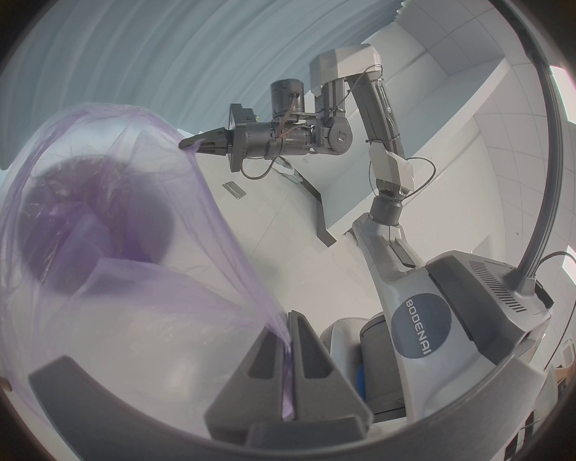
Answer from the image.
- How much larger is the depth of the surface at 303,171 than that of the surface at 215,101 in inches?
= 52.0
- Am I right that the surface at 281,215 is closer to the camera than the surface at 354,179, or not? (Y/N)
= Y
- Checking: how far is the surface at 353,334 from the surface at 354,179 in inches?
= 59.1
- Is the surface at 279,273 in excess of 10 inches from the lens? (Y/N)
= Y
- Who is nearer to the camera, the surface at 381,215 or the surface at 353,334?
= surface at 353,334
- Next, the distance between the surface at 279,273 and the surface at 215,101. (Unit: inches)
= 40.5
